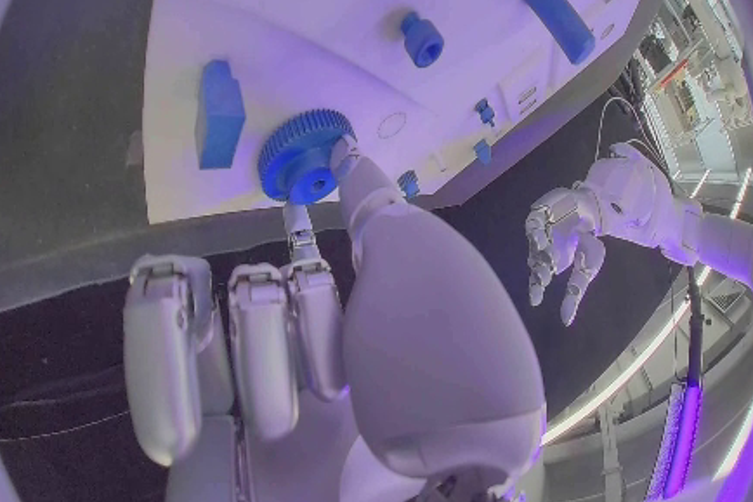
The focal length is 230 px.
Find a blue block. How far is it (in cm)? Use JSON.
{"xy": [219, 112], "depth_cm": 5.8}
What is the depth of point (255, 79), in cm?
8.0
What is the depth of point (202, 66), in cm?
6.2
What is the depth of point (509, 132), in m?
0.32
